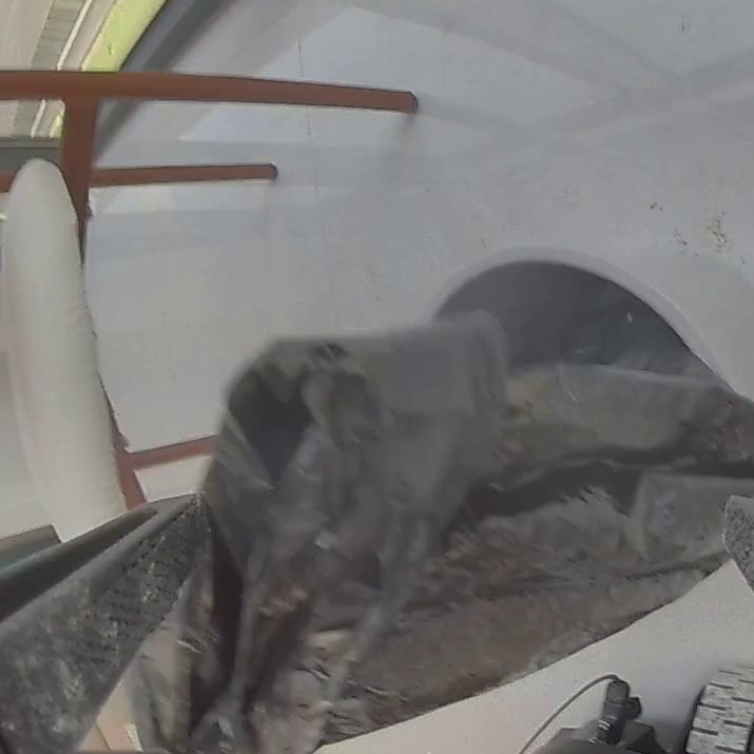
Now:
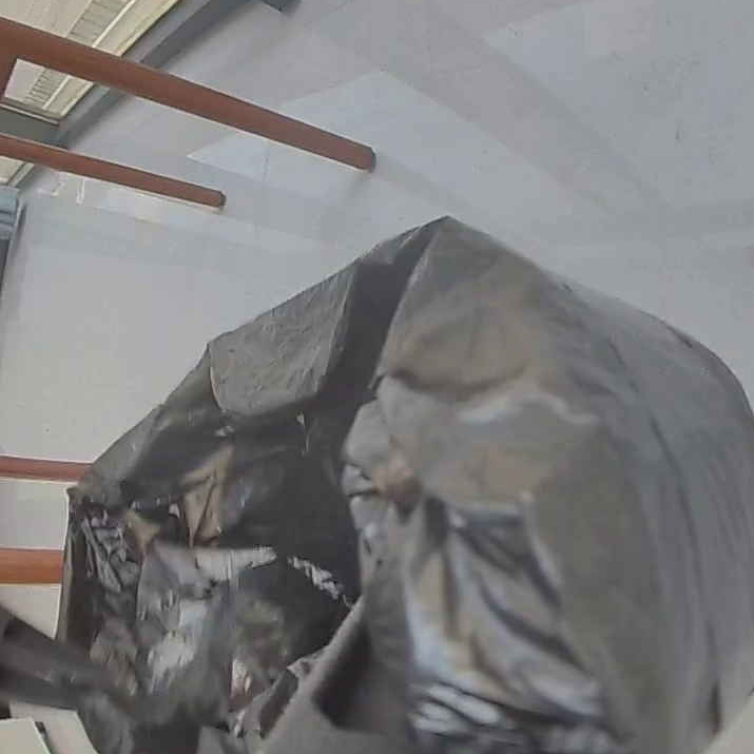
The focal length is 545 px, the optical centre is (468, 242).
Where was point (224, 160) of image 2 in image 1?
[264, 135]
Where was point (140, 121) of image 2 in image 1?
[161, 120]
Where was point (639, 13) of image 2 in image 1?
out of view
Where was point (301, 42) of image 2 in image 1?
[307, 10]
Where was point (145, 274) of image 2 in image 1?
[214, 258]
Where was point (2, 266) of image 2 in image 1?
hidden
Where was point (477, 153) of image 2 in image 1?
[510, 75]
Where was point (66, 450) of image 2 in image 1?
[178, 439]
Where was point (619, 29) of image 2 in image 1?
out of view
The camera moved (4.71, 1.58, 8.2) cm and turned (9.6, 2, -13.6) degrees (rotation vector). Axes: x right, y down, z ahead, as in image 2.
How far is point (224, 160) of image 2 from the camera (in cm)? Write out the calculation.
Same point in image 1: (264, 135)
Lens distortion: too large to triangulate
Depth by eye ≈ 83.6 cm
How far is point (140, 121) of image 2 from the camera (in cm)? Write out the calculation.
Same point in image 1: (161, 120)
Lens distortion: too large to triangulate
Depth by eye ≈ 114.3 cm
